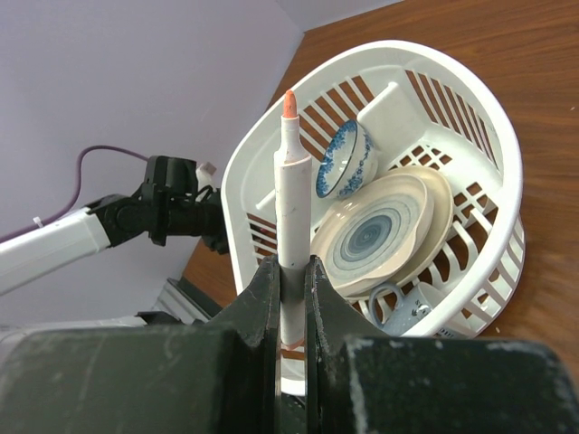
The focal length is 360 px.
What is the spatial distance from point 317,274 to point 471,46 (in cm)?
56.8

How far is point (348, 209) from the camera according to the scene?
51.5 cm

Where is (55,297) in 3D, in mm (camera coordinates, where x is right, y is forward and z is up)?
(-495, 722, -155)

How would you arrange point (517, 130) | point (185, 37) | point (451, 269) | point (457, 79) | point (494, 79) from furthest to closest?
point (185, 37) → point (494, 79) → point (517, 130) → point (451, 269) → point (457, 79)

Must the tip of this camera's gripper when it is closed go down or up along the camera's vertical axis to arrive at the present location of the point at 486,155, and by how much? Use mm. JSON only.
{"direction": "up", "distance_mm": 96}

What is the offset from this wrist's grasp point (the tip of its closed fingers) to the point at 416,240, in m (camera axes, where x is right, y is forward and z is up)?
(0.120, 0.201, 0.001)

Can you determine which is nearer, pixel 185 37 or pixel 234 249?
pixel 234 249

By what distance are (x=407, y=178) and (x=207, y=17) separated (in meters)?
0.631

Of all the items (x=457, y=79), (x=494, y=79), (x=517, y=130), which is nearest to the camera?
(x=457, y=79)

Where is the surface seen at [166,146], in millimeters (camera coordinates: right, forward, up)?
(-291, 795, 170)

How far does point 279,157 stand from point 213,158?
2.604 feet

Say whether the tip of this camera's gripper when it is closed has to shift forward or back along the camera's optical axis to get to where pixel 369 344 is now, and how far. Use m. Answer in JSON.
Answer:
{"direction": "back", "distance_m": 0.109}

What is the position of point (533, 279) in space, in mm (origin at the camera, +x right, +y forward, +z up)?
(244, 363, -59)

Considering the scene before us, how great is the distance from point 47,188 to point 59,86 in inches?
7.56

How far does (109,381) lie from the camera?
3.1 cm

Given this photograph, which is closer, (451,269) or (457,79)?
(457,79)

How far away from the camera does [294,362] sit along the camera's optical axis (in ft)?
1.222

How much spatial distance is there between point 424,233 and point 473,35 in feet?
1.241

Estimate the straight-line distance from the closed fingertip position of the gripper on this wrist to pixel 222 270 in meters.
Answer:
0.619

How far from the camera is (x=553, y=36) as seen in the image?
45.6 centimetres

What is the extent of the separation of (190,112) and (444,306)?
73.0 centimetres

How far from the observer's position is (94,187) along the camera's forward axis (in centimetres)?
72.2

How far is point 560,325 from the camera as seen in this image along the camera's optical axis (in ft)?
1.094

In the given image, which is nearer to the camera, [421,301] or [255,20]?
[421,301]

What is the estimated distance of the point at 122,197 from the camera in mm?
490

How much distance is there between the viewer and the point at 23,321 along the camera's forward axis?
27.40 inches

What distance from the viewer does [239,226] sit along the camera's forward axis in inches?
19.45
